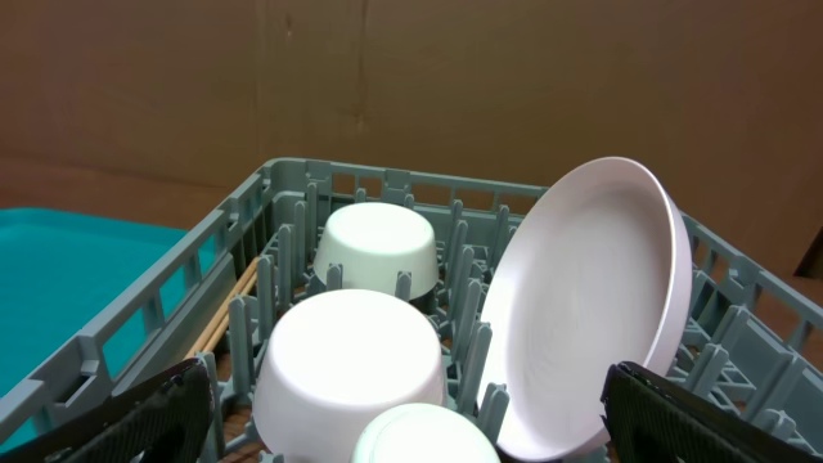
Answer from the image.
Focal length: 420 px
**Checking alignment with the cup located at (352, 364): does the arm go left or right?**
left

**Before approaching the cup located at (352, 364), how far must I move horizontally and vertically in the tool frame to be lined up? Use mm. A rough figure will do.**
left: 30 millimeters and down: 86 millimeters

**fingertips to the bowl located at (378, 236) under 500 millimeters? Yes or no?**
yes

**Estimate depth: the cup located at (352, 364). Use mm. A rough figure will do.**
221 millimeters

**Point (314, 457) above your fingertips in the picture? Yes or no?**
no

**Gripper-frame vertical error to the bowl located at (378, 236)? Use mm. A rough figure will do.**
down: 82 millimeters

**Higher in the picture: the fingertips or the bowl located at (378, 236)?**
the bowl located at (378, 236)

